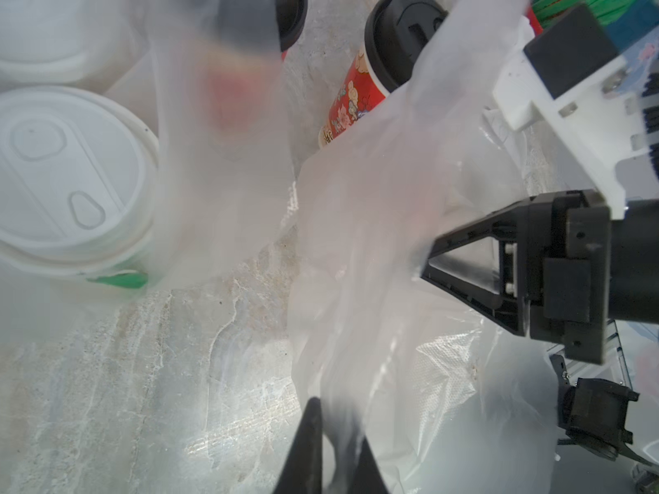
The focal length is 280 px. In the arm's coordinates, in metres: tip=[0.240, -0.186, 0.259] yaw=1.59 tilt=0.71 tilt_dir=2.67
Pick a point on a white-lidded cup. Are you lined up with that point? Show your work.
White-lidded cup: pixel (47, 179)
Going straight down, the gripper lands at: (253, 327)
Gap right in the image: about -0.112 m
Gap up in the image: about 0.084 m
Image right, in the arm's axes = (cos(yaw), sin(yaw)) = (cos(1.59), sin(1.59)) = (-0.019, 1.000)
Image up, in the arm's axes = (-sin(yaw), cos(yaw)) = (-1.000, -0.019)
Move = gap right * image right + gap up * image up = -0.112 * (-0.019, 1.000) + 0.084 * (-1.000, -0.019) = (-0.082, -0.114) m
Goal = tip + move = (0.240, -0.186) + (-0.082, -0.114) = (0.158, -0.300) m
Distance to move = sqrt((-0.082)^2 + (-0.114)^2) = 0.140 m
Lined up (within 0.02 m)? 0.140 >= 0.02, so no
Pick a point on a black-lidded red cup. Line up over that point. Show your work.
Black-lidded red cup: pixel (355, 103)
Going straight down, the gripper lands at: (253, 327)
Gap right in the image: about 0.074 m
Gap up in the image: about 0.208 m
Image right, in the arm's axes = (cos(yaw), sin(yaw)) = (cos(1.59), sin(1.59)) = (-0.019, 1.000)
Image up, in the arm's axes = (-sin(yaw), cos(yaw)) = (-1.000, -0.019)
Move = gap right * image right + gap up * image up = 0.074 * (-0.019, 1.000) + 0.208 * (-1.000, -0.019) = (-0.209, 0.070) m
Goal = tip + move = (0.240, -0.186) + (-0.209, 0.070) = (0.031, -0.116) m
Distance to move = sqrt((-0.209)^2 + 0.070^2) = 0.220 m
Lined up before moving (within 0.02 m)? 0.220 >= 0.02, so no
